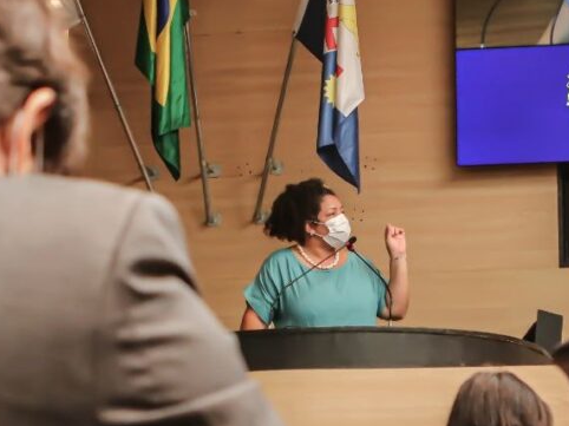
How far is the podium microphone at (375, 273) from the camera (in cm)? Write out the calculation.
Opposite edges: (354, 237), (389, 319)
Real size across the line of sight ≈ 37.8 cm
Size in the image = √((389 − 354)² + (319 − 237)²) = 89 px
Focal length ≈ 1400 px
Depth = focal length × real size ÷ size in the image = 1400 × 37.8 ÷ 89 = 594.6 cm
